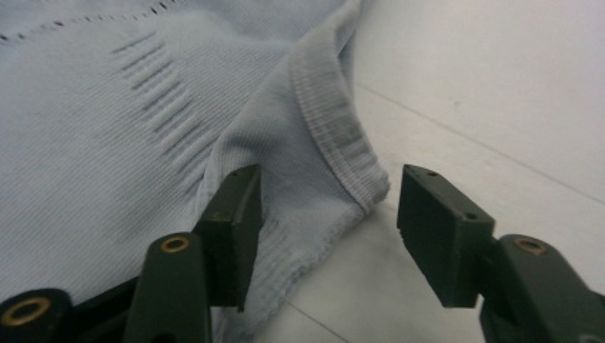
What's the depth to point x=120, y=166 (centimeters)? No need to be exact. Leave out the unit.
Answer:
11
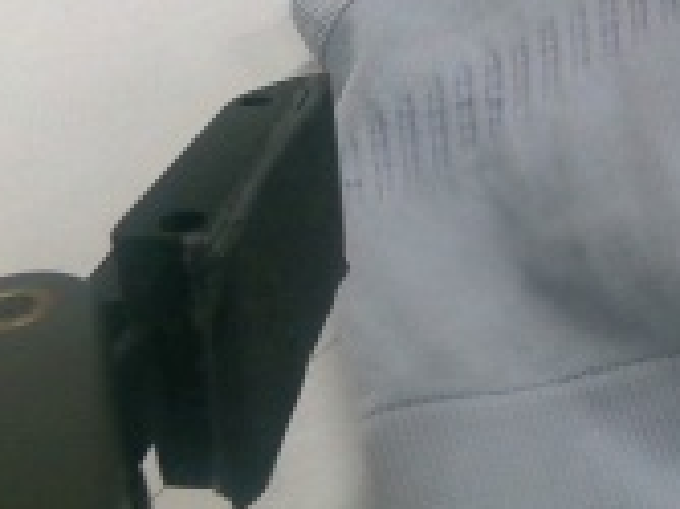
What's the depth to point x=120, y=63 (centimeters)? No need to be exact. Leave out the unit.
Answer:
20
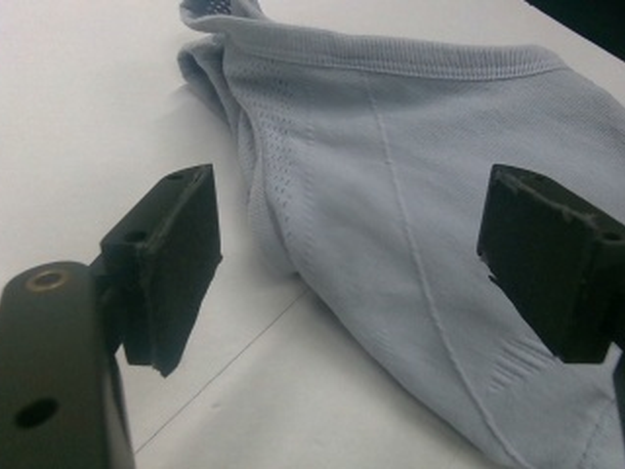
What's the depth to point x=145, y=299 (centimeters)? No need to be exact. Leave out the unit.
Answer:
8
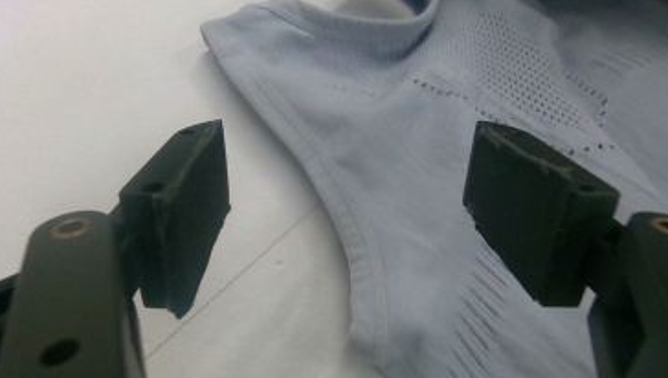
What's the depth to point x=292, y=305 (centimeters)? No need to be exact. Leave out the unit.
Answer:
17
